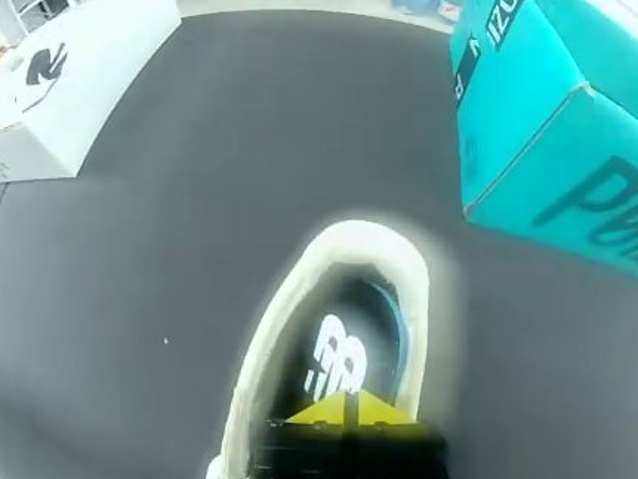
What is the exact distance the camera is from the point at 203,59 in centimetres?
32.0

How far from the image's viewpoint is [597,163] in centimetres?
12.4

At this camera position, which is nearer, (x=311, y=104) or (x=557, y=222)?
(x=557, y=222)

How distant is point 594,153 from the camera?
12.0 centimetres

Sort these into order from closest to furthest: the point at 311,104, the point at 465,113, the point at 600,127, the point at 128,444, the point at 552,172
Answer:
the point at 600,127 < the point at 552,172 < the point at 128,444 < the point at 465,113 < the point at 311,104

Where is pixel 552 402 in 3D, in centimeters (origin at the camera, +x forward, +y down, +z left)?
(17.5, 13.0, -18.9)

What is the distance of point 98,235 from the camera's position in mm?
237

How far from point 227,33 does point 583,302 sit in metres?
0.52

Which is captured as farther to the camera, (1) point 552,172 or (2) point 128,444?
(2) point 128,444

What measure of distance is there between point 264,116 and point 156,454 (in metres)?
0.30

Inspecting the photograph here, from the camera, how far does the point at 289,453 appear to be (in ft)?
0.22

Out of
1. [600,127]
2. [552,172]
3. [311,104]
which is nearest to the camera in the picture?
[600,127]

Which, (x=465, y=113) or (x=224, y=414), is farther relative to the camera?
(x=465, y=113)

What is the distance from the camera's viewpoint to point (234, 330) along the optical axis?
0.21 m

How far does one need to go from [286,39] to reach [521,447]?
19.05 inches

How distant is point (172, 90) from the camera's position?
0.30 meters

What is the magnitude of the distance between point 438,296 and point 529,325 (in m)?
0.09

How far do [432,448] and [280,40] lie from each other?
408 mm

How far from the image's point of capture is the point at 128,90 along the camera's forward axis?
0.31 m

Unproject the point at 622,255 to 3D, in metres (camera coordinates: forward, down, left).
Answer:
(0.192, 0.003, -0.286)

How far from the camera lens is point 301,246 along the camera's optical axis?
228mm

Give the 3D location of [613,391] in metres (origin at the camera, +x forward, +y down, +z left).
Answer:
(0.171, 0.138, -0.281)

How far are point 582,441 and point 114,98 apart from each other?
612 mm
